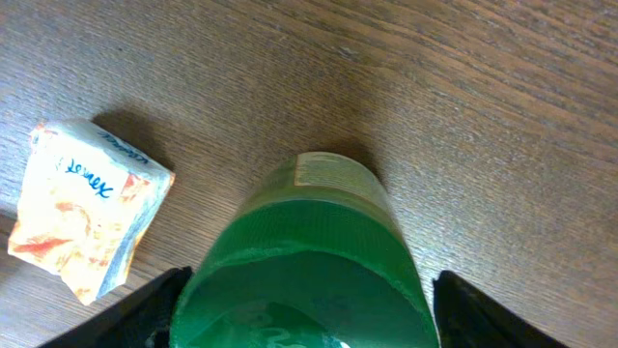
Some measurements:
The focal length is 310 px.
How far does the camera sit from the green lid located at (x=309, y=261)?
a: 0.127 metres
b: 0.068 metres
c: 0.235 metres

b

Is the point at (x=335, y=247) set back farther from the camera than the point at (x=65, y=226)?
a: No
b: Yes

a

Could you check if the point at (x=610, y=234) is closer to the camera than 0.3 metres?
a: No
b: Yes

b

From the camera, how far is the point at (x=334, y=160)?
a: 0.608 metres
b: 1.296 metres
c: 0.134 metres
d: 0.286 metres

c

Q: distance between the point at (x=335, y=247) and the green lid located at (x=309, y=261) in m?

0.006 metres

